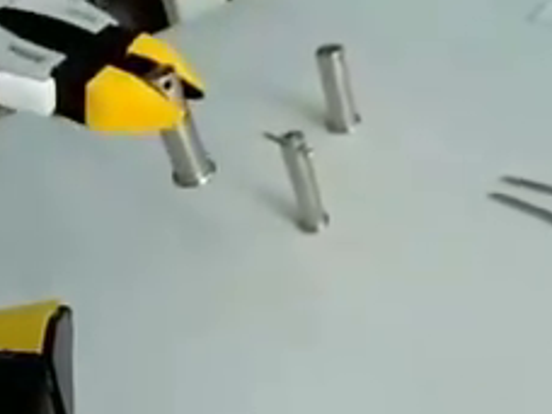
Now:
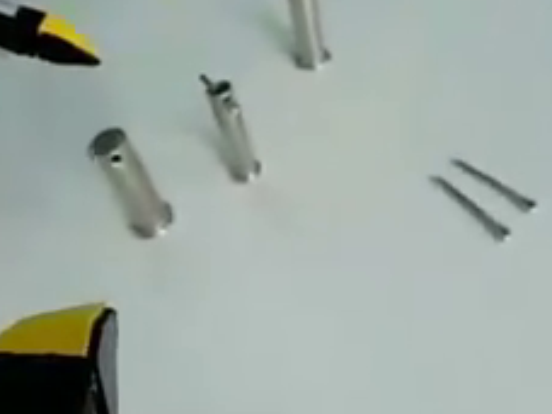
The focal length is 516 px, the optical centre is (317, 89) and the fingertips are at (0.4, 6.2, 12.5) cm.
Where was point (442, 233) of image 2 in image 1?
[510, 236]
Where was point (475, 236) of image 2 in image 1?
[540, 230]
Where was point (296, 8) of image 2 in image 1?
[327, 75]
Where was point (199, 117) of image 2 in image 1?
[258, 176]
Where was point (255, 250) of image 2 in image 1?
[349, 281]
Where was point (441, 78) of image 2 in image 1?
[468, 118]
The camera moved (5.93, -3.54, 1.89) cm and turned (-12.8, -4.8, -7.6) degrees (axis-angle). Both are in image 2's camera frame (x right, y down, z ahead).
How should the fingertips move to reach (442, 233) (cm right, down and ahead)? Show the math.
In image 1: (510, 236)
Lens distortion: too large to triangulate
Depth ≈ 24.1 cm
Right of the camera ≈ 6.1 cm
Down from the camera ≈ 7.0 cm
From the fingertips = (right, down, depth) − fingertips = (6.1, 7.0, 24.1) − (0.4, 6.2, 12.5) = (5.7, 0.8, 11.6) cm
If I closed now, would that point be between the fingertips? no
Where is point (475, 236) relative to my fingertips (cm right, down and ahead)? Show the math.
In image 1: (540, 230)
Lens distortion: too large to triangulate
Depth ≈ 23.7 cm
Right of the camera ≈ 7.7 cm
Down from the camera ≈ 7.1 cm
From the fingertips = (right, down, depth) − fingertips = (7.7, 7.1, 23.7) − (0.4, 6.2, 12.5) = (7.3, 0.9, 11.2) cm
If I closed now, would that point be between the fingertips? no
